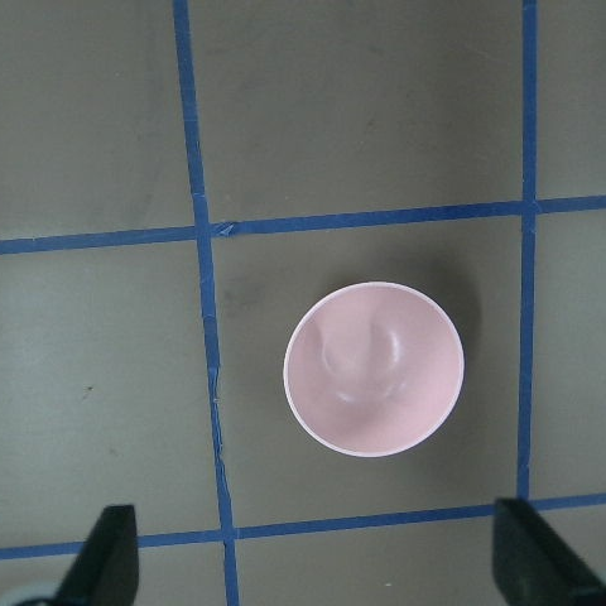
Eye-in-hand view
<question>Based on this wrist cam shot, is the bowl seen at [373, 373] left of where the TCP is now? (yes/no)</question>
<answer>No.</answer>
<question>How far is the bowl seen at [373, 373] in front of your fingers, counting only the direction they point? Round it.</question>
<answer>28 cm.</answer>
